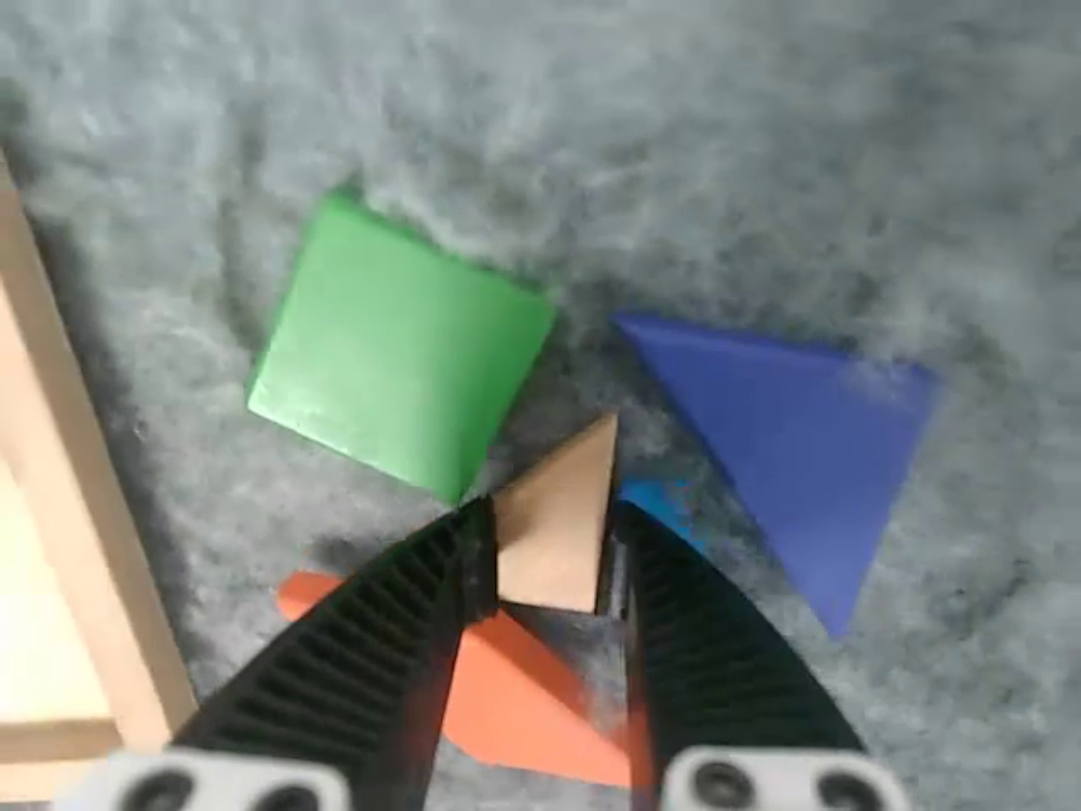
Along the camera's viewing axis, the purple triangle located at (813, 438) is 113 millimetres out.
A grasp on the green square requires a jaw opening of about 35 millimetres.
